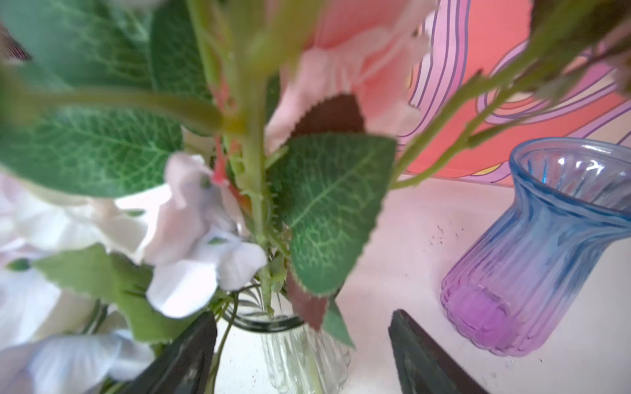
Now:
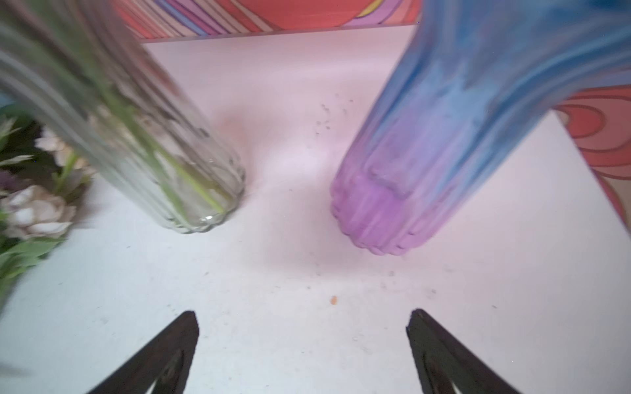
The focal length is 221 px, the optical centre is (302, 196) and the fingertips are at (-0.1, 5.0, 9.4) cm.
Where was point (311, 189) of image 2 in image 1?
[424, 281]
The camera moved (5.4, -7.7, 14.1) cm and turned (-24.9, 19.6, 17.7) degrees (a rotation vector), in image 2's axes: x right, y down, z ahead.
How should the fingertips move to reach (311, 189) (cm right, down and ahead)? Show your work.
Match in image 1: (424, 281)
Lens distortion: small, but non-square pixels can throw off triangulation
Depth by eye ≈ 26.0 cm
Right of the camera = (x − centre x) × depth ÷ focal length = (311 − 302) × 26.0 ÷ 221 = 1.1 cm
Down from the camera = (y − centre y) × depth ÷ focal length = (189 − 196) × 26.0 ÷ 221 = -0.8 cm
From the fingertips = (right, down, depth) − fingertips = (1.1, -0.8, 26.0) − (-0.1, 5.0, 9.4) = (1.2, -5.8, 16.6) cm
Between the fingers? no
